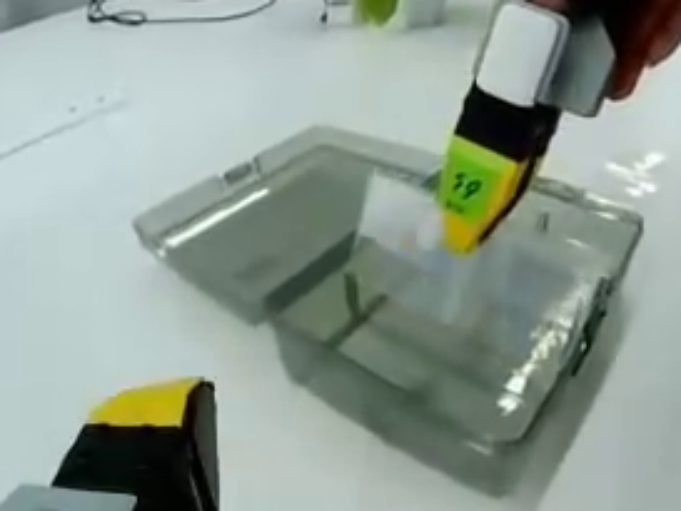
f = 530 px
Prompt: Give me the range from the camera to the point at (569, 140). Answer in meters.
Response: 0.407

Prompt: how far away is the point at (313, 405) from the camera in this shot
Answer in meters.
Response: 0.226

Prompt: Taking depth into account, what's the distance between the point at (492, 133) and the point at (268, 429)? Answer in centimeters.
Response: 15.2

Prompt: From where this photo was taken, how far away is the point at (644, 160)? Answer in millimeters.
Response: 375

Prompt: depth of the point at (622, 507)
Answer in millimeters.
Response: 168

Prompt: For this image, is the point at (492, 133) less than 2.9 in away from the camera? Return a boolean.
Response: False

